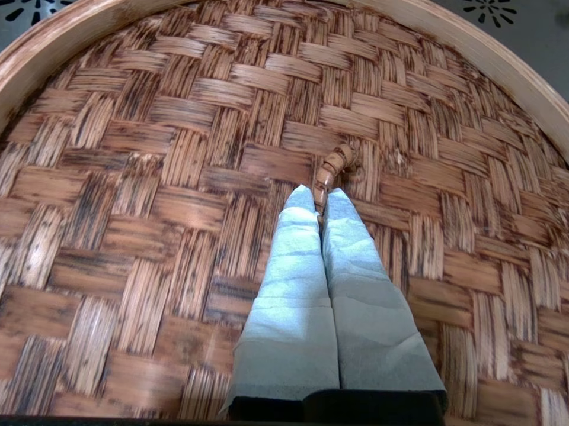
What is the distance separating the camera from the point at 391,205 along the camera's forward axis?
154 millimetres

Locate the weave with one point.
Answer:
[141, 207]

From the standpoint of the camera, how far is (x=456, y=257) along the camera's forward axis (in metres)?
0.147

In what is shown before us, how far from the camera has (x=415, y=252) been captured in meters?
0.146

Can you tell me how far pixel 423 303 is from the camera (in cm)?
14.1

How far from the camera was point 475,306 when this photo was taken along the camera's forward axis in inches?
5.55

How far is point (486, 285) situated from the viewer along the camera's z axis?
14.4cm
